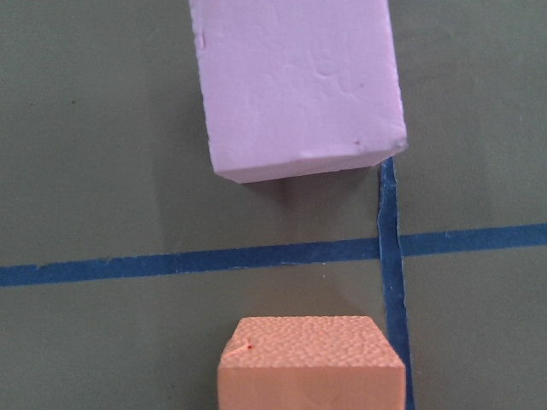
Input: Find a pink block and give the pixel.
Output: (295,84)
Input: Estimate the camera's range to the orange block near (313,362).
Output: 11.5 centimeters
